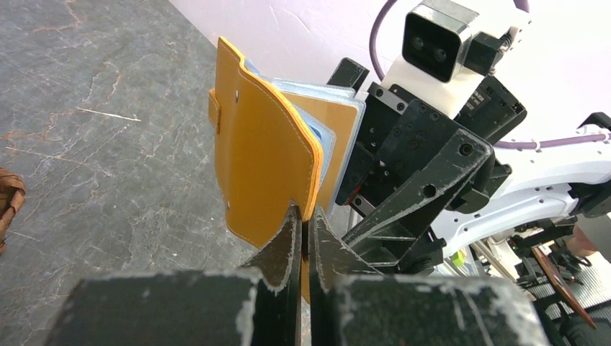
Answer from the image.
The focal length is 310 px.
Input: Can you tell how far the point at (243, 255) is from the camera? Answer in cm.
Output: 38.5 cm
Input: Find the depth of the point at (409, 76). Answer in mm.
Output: 228 mm
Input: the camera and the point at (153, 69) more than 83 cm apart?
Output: no
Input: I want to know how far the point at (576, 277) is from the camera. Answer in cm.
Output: 341.9 cm
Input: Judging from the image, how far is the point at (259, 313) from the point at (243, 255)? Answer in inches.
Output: 14.2 in
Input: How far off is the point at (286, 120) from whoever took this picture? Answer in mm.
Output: 131 mm
